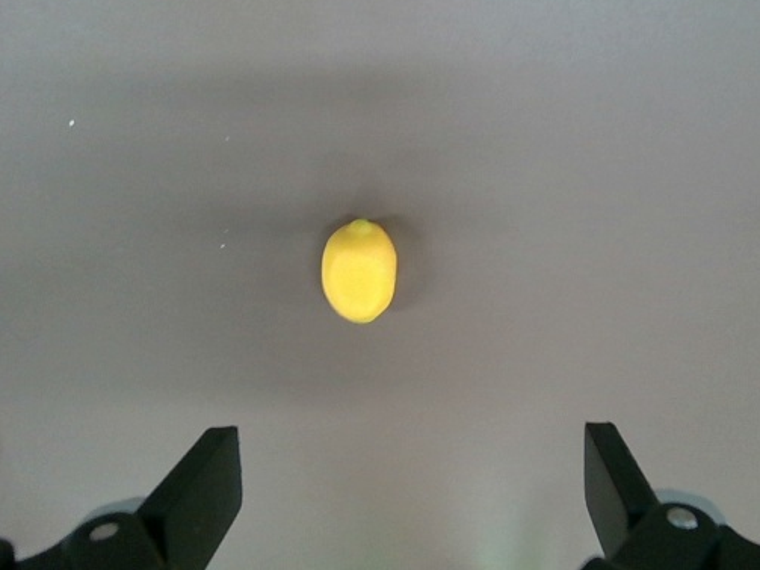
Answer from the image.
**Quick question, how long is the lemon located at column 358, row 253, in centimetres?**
8.7 cm

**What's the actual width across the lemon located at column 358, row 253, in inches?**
2.3 in

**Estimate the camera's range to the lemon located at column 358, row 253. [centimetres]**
47.3 cm

